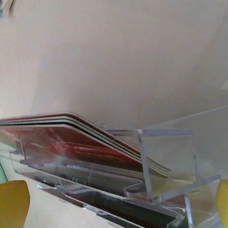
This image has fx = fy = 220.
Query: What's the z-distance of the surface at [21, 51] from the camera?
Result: 359 millimeters, roughly.
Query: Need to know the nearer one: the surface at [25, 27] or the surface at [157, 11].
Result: The surface at [157, 11] is closer to the camera.
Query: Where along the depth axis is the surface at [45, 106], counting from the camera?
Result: Depth: 320 millimeters.
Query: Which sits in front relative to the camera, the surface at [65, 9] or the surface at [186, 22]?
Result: Should be the surface at [186, 22].
